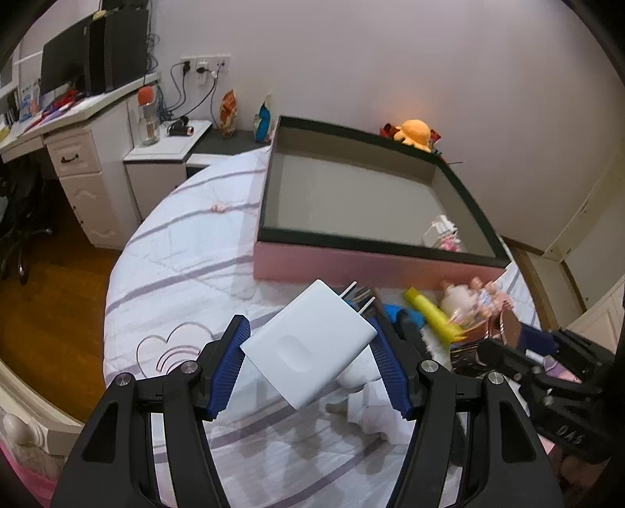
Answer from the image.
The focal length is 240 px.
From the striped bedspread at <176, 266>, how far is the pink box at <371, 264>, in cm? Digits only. 16.5
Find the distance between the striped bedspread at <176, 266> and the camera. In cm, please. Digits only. 18.6
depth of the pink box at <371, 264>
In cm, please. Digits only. 19.0
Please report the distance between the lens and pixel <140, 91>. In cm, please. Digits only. 58.9
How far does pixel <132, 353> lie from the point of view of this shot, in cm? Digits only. 13.2
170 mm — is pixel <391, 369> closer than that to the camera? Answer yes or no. Yes
